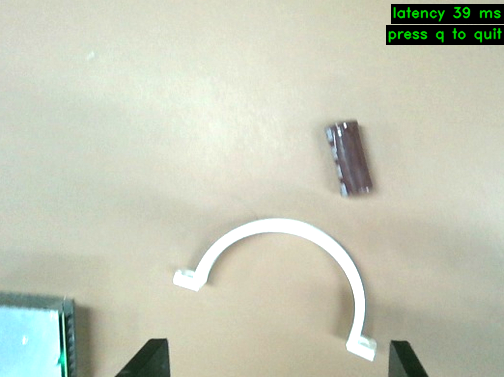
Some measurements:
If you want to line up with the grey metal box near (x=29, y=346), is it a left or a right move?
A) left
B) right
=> A
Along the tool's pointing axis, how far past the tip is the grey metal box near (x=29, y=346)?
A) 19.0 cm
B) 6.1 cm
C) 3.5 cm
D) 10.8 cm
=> A
